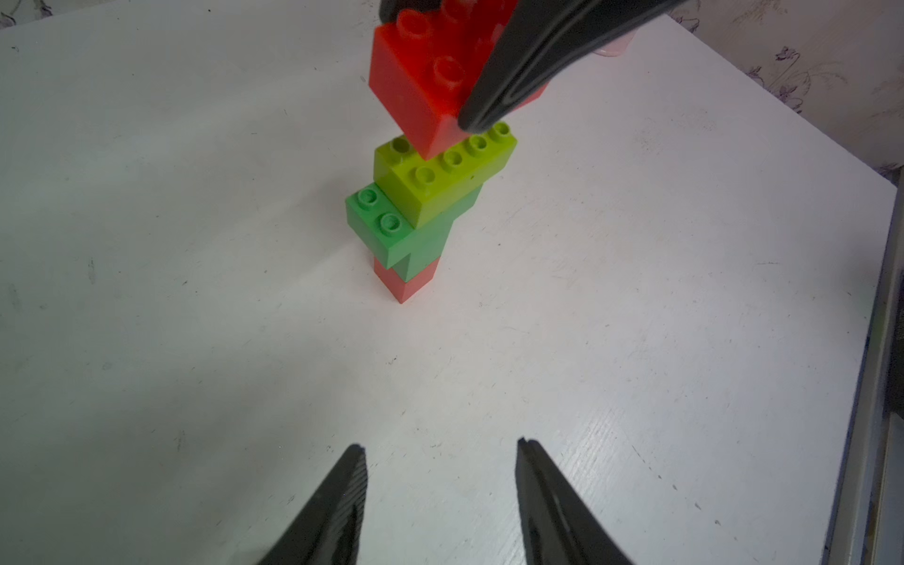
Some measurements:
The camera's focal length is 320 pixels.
How much further along its pointing direction must the tool tip go to reach the level of the green toy brick at pixel (422, 185)? Roughly is fine. Tell me briefly.
=> 3 in along the approach axis.
What direction, left or right, puts the gripper in line with the green toy brick at pixel (422, 185)? Tell me briefly.
=> My answer: left.
